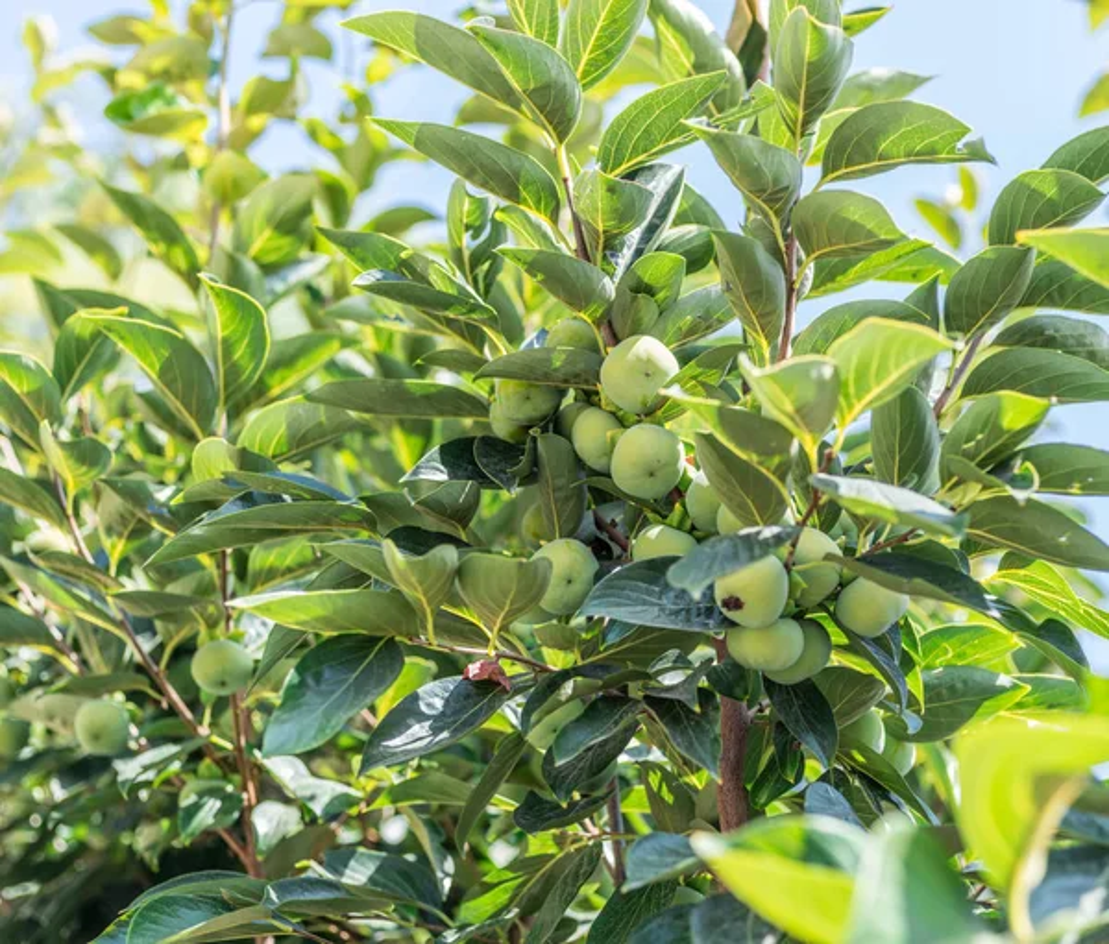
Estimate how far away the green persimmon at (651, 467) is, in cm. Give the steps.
Edge pixels: (648, 423), (648, 501)
Real size ≈ 4.9 cm
Apparent size = 501 - 423 = 78 px
Focal length ≈ 1180 px
Distance from the camera = focal length × real size / apparent size = 1180 × 4.9 / 78 = 74.1 cm
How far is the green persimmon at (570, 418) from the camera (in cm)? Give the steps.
Edge pixels: (579, 400), (559, 435)
Real size ≈ 2.9 cm
Apparent size = √((579 - 559)² + (435 - 400)²) = 40 px
Distance from the camera = focal length × real size / apparent size = 1180 × 2.9 / 40 = 85.5 cm
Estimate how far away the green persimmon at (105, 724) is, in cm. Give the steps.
Edge pixels: (102, 698), (102, 756)
Real size ≈ 5.7 cm
Apparent size = 756 - 698 = 58 px
Distance from the camera = focal length × real size / apparent size = 1180 × 5.7 / 58 = 116.0 cm
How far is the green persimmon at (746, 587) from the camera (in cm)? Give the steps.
Edge pixels: (716, 605), (787, 573)
Real size ≈ 4.2 cm
Apparent size = √((787 - 716)² + (605 - 573)²) = 78 px
Distance from the camera = focal length × real size / apparent size = 1180 × 4.2 / 78 = 63.5 cm
